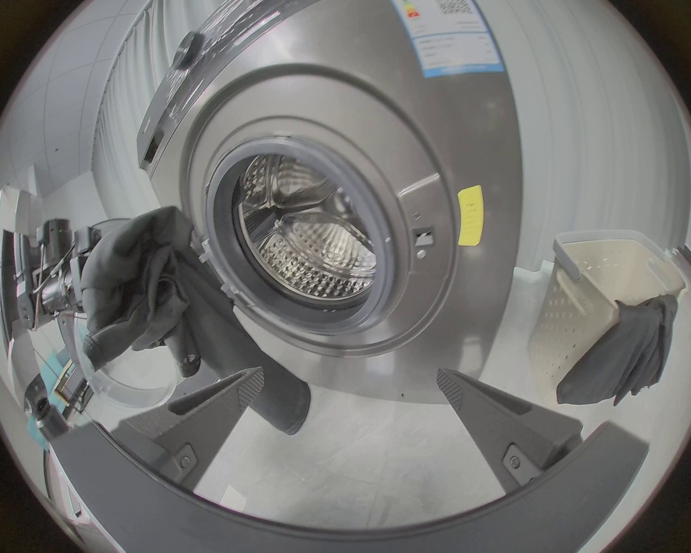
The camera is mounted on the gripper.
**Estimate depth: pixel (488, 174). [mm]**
122 mm

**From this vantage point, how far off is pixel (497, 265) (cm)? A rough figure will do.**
16 cm

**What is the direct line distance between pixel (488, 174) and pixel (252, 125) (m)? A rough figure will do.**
0.24 m

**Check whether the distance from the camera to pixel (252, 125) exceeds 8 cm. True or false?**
true

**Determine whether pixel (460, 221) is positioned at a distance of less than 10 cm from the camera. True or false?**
false

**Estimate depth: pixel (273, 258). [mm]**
563 mm

